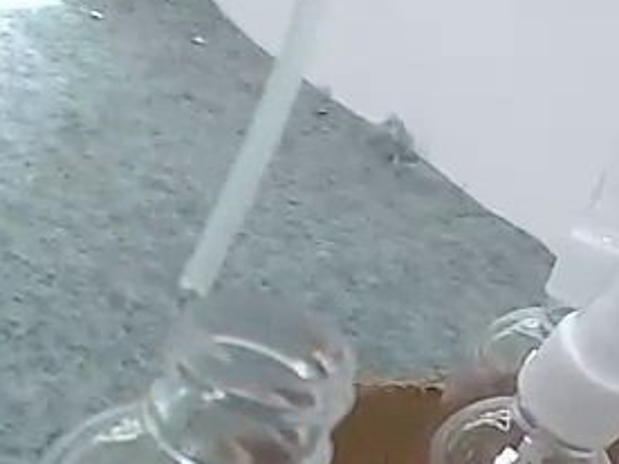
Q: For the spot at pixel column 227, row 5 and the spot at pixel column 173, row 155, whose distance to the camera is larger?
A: the spot at pixel column 227, row 5
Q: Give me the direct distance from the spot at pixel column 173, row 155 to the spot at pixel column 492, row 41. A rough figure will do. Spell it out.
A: nineteen centimetres
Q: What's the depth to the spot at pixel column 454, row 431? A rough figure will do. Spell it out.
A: twenty-two centimetres
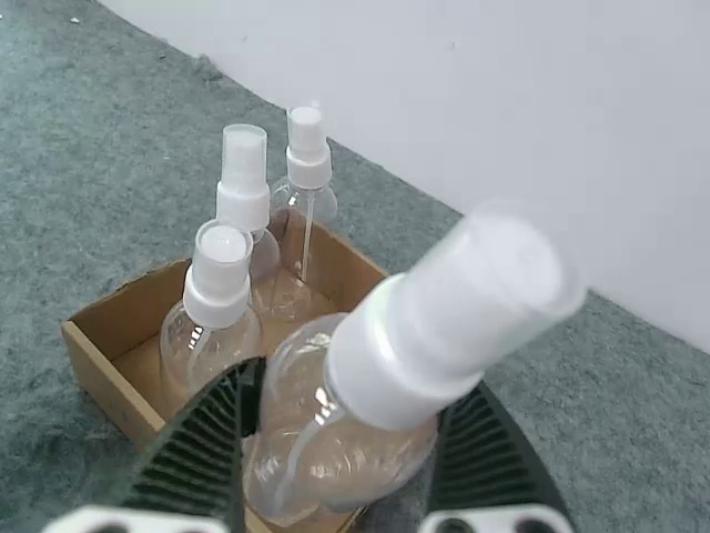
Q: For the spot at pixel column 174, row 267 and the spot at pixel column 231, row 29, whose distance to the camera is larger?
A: the spot at pixel column 231, row 29
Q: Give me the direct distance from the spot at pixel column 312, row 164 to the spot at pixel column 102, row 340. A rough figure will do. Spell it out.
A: fourteen centimetres
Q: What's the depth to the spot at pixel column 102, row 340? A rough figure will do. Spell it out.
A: twenty-six centimetres
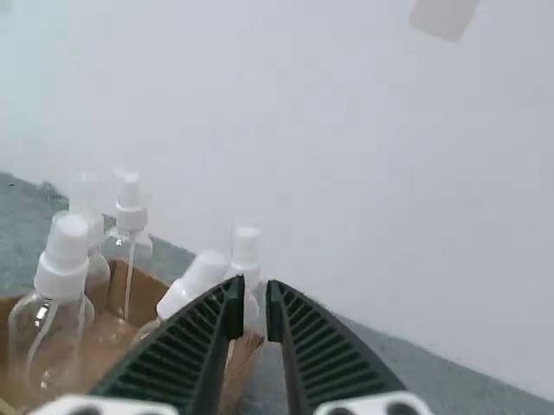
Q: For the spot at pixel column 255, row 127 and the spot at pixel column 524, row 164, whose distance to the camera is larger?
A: the spot at pixel column 255, row 127
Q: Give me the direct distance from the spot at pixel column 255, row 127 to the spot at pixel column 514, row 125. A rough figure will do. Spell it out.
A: twenty-seven centimetres
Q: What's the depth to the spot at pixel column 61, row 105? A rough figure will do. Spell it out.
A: fifty-two centimetres
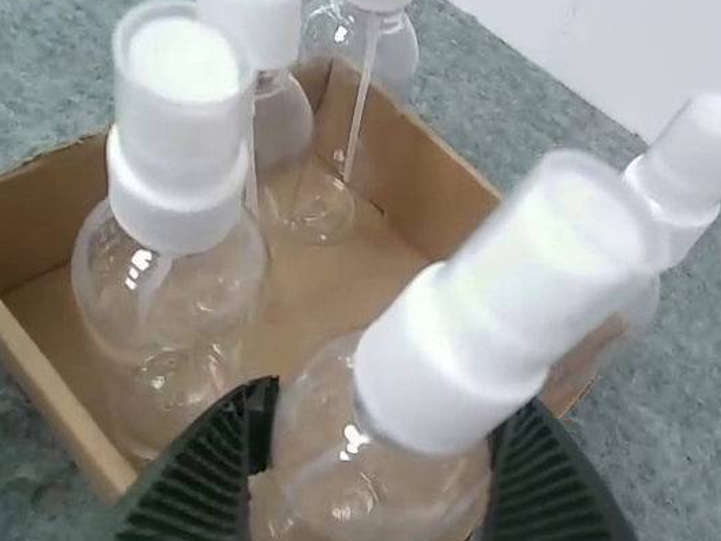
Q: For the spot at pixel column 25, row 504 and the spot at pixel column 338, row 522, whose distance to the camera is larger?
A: the spot at pixel column 25, row 504
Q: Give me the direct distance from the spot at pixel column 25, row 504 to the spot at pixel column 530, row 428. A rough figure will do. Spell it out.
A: fifteen centimetres
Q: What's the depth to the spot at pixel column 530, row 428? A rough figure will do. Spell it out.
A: ten centimetres
